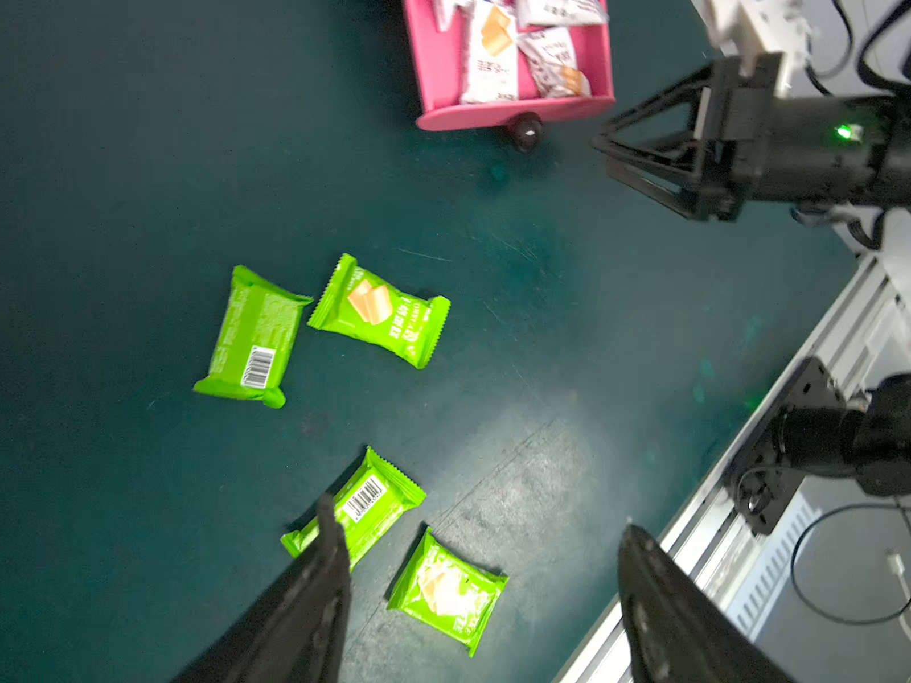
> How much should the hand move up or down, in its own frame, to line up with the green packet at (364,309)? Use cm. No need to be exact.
Down: 2 centimeters.
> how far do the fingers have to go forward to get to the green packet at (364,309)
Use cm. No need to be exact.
19 centimeters.
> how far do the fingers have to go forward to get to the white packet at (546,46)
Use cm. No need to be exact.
31 centimeters.
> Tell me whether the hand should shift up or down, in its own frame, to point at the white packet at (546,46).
Up.
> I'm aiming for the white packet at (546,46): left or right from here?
Right.
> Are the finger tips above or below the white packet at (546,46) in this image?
Below.
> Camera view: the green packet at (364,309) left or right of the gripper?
Left.
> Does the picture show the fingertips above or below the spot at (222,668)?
Above.
